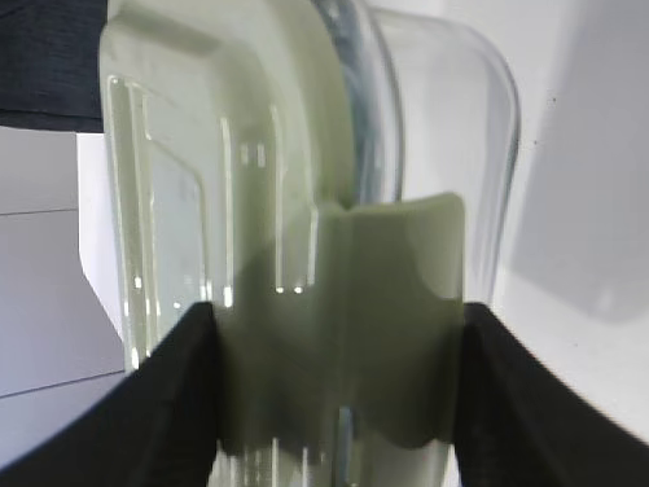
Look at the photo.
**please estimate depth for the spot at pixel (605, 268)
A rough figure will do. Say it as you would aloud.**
Seventeen centimetres

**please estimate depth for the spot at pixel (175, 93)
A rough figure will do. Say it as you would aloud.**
Eleven centimetres

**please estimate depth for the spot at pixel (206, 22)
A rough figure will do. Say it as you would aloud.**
Ten centimetres

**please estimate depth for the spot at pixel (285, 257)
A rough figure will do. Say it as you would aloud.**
Nine centimetres

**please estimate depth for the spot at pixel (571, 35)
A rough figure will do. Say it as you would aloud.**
Seventeen centimetres

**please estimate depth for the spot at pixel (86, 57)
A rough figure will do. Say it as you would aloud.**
Thirty-three centimetres

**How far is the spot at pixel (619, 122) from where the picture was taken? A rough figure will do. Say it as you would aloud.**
Sixteen centimetres

